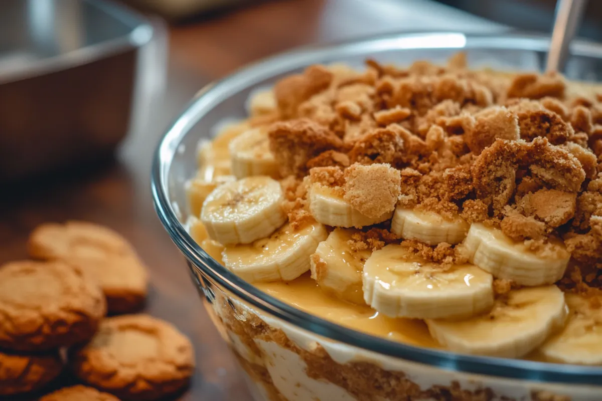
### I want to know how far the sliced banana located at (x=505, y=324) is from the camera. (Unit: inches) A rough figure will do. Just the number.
9

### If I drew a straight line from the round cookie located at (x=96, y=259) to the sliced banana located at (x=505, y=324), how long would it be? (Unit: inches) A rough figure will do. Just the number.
6

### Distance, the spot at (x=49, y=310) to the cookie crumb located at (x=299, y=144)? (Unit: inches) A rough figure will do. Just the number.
3

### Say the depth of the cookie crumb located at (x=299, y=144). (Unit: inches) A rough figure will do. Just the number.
10

